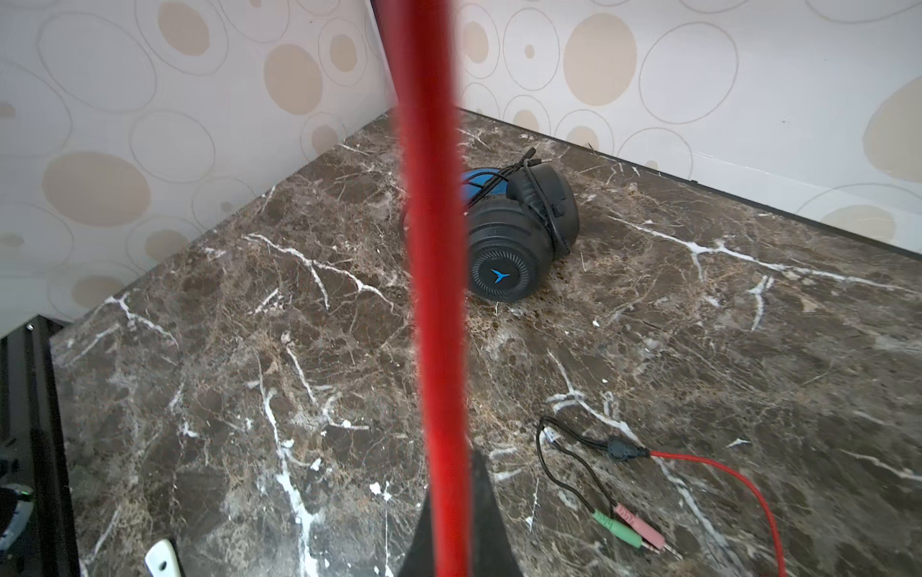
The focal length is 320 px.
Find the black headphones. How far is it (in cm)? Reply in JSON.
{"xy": [519, 234], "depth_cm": 29.3}
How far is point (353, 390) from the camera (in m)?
0.333
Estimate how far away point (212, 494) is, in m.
0.298
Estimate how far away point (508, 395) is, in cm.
30.3
